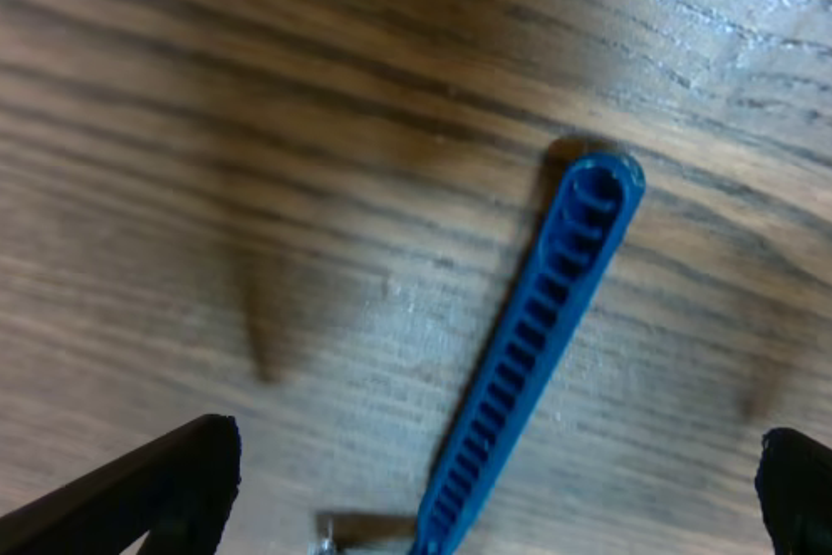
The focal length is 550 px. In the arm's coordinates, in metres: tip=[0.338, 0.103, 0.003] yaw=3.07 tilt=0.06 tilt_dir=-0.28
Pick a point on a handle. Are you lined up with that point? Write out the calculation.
Handle: at (537, 337)
Where the gripper would land: (493, 428)
Gap right in the picture ≈ 0.008 m
Gap up in the picture ≈ 0.019 m
Picture right, in the arm's axes = (cos(yaw), sin(yaw)) = (cos(3.07), sin(3.07)) = (-0.997, 0.072)
Picture up, in the arm's axes = (-sin(yaw), cos(yaw)) = (-0.072, -0.997)
Move = gap right × picture right + gap up × picture up = 0.008 × (-0.997, 0.072) + 0.019 × (-0.072, -0.997) = (-0.009, -0.018) m
Goal = tip + move = (0.338, 0.103) + (-0.009, -0.018) = (0.329, 0.085) m
Distance to move = √((-0.009)² + (-0.018)²) = 0.02012 m
Lined up (within 0.02 m)? 0.02012 ≥ 0.02, so no
